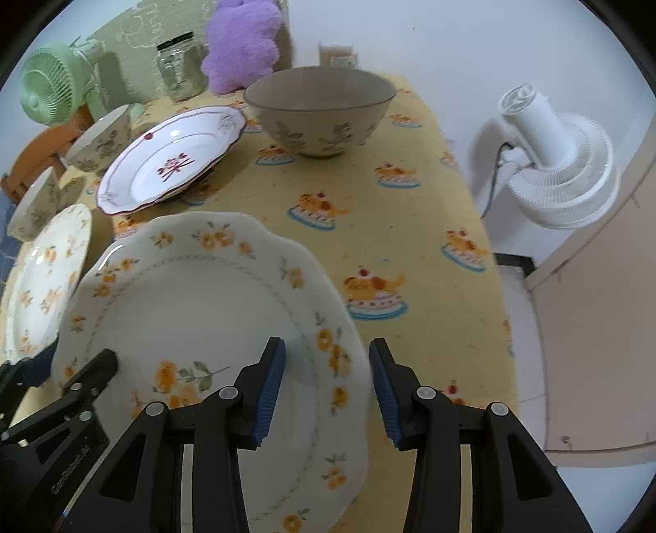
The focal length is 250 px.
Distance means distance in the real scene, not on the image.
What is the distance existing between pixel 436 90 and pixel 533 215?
31.7cm

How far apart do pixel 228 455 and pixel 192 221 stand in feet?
0.439

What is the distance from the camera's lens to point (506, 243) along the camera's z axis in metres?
0.829

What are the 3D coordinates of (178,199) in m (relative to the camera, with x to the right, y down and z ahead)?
(-0.134, -0.074, 0.194)

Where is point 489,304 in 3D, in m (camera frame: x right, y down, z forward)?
(0.111, 0.016, 0.146)

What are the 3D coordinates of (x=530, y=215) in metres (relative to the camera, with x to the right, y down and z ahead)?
(0.396, -0.128, 0.359)

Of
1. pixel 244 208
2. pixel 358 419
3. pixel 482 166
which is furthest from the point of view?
pixel 482 166

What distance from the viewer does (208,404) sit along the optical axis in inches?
2.66

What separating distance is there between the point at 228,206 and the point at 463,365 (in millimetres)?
203

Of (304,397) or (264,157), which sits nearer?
(304,397)

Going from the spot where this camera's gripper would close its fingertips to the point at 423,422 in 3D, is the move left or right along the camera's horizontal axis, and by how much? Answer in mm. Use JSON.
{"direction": "right", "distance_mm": 30}

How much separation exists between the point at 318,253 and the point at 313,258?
4.1cm

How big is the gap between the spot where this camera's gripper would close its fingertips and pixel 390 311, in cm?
4.4

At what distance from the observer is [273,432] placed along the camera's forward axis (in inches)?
4.13

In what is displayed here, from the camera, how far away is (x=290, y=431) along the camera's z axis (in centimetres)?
10.3

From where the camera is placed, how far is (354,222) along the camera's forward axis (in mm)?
175

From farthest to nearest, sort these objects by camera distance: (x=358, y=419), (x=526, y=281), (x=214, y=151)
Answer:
1. (x=526, y=281)
2. (x=214, y=151)
3. (x=358, y=419)

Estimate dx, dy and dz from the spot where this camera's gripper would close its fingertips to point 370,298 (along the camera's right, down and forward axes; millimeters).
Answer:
(26, -26, 20)

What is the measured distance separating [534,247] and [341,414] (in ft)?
3.845

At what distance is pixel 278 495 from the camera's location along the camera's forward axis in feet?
0.284

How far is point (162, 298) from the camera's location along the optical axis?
0.138 meters

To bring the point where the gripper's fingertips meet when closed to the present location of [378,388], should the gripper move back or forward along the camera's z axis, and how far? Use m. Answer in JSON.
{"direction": "back", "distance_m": 0.036}

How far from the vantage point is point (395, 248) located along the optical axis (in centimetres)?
16.5

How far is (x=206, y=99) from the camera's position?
0.307 metres

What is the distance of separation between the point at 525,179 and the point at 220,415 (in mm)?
553

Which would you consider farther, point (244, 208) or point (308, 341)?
point (244, 208)

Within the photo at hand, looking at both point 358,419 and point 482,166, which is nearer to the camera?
point 358,419
